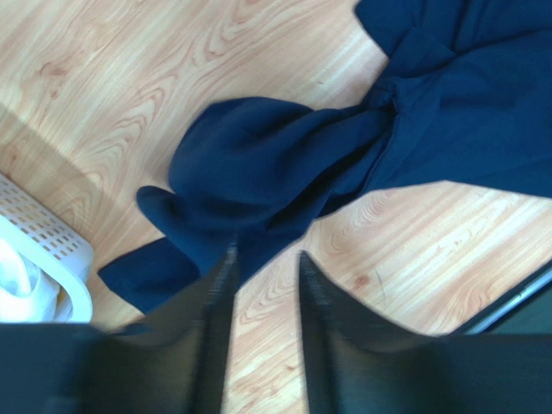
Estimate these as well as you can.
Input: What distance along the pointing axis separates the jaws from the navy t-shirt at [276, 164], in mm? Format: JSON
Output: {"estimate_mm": 151}
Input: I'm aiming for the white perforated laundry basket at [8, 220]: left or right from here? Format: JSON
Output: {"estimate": "left"}
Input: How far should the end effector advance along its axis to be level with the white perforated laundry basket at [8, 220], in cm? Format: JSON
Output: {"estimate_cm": 7.9}
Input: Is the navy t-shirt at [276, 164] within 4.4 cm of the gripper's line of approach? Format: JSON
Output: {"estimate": false}
